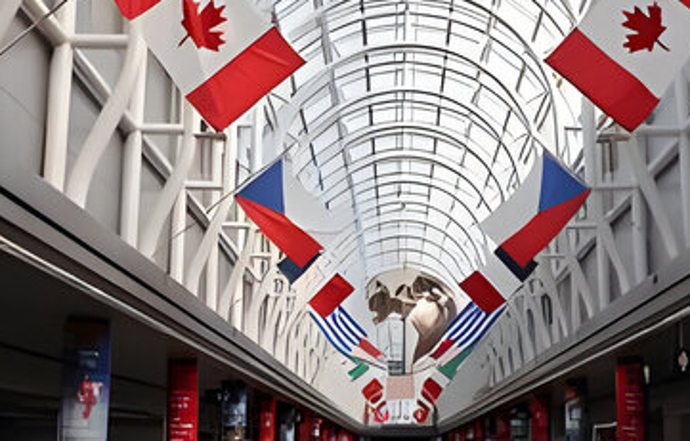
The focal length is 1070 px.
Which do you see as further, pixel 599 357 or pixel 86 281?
pixel 599 357

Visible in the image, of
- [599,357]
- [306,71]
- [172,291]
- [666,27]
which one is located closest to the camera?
[666,27]

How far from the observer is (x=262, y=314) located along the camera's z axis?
1561 inches

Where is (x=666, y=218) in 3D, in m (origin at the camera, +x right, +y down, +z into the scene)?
(5.41, -0.04, 17.80)

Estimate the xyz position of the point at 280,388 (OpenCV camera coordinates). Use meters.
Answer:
(-2.05, 5.34, 34.15)

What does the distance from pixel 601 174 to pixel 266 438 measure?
632 inches

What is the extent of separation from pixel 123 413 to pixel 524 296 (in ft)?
55.0

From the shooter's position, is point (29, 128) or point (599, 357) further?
point (599, 357)

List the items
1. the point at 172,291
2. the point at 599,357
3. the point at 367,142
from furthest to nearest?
the point at 367,142, the point at 599,357, the point at 172,291

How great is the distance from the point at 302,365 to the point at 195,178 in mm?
25551

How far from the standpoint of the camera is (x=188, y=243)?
2470 cm

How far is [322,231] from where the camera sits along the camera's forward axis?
19690mm

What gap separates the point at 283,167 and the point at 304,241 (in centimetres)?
129

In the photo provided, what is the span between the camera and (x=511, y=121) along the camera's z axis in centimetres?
4292

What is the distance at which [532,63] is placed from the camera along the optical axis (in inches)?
1281

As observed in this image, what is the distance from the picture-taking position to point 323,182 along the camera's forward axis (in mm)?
49642

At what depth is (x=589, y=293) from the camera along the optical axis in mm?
26959

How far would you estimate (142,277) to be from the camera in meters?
15.2

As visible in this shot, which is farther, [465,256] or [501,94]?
[465,256]

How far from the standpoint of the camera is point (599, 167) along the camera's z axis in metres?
26.6

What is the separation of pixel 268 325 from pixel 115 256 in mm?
22454

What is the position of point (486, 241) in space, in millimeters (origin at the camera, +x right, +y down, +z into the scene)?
(7088, 1049, 53527)

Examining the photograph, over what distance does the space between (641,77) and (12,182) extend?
21.2 ft
